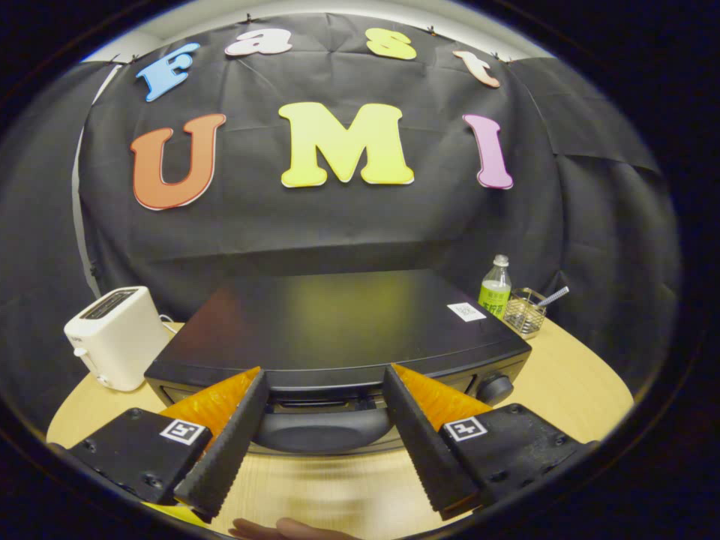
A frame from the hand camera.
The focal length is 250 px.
farther from lens, the spot at pixel (x=487, y=243) or the spot at pixel (x=358, y=373): the spot at pixel (x=487, y=243)
distance camera to the spot at pixel (x=397, y=191): 58.3 centimetres
the spot at pixel (x=422, y=134) depth: 57.2 centimetres
the spot at pixel (x=226, y=169) observed depth: 48.4 centimetres
real distance the spot at pixel (x=445, y=255) to the spot at pixel (x=226, y=169): 62.0 centimetres
lens-to-spot at pixel (x=445, y=255) distance: 65.0 centimetres
